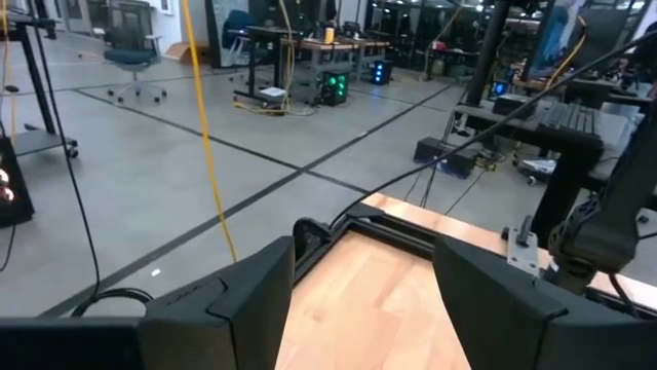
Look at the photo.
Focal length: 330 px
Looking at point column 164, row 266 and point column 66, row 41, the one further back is point column 66, row 41.
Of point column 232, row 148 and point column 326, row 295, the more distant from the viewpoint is point column 232, row 148.
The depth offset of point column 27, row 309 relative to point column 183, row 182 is -1.1 metres.
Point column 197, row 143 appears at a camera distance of 3.1 metres.
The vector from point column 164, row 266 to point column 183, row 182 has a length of 0.9 metres.
